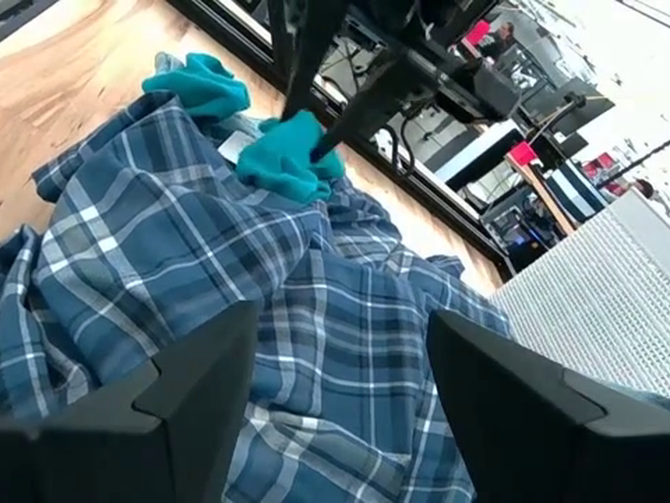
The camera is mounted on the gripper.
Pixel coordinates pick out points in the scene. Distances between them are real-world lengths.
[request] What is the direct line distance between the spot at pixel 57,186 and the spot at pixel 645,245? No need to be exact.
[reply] Close to 0.41 meters.
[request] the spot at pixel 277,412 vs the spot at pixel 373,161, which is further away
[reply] Probably the spot at pixel 373,161.
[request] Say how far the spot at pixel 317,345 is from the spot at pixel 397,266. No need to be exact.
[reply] About 0.11 meters apart.
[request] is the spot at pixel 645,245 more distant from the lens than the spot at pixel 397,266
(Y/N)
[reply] Y.
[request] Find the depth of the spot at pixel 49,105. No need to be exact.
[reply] Its depth is about 0.27 meters.
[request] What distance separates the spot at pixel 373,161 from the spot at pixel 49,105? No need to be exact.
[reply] That's roughly 0.46 meters.
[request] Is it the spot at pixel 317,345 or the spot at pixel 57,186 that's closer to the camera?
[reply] The spot at pixel 317,345 is in front.
